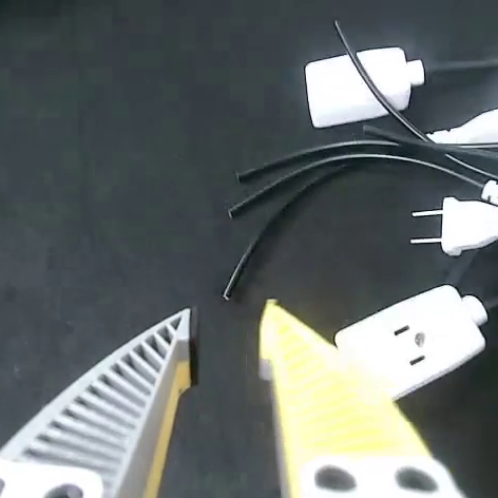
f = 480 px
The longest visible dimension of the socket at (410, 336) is 5 centimetres.
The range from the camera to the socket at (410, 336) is 17 centimetres.
